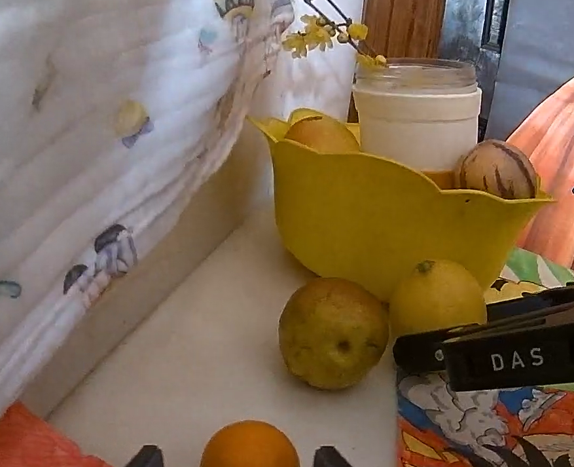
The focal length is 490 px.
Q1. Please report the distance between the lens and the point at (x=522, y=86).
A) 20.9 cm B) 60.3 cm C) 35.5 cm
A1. B

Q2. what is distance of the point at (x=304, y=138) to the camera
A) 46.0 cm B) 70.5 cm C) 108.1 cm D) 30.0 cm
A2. D

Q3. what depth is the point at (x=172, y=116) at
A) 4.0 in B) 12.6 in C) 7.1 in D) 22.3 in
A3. C

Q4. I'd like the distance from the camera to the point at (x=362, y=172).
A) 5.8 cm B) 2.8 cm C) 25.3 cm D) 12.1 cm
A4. C

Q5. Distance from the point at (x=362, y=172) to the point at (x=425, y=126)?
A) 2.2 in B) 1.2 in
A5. A

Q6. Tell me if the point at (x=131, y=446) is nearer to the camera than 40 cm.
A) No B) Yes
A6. B

